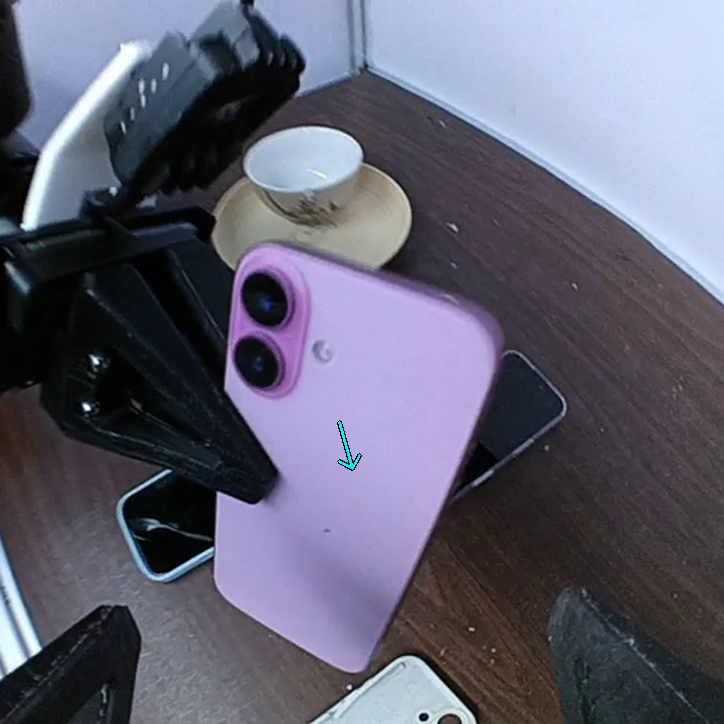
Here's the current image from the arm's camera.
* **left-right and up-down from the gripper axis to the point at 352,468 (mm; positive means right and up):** [2, 9]
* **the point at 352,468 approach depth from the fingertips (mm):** 45
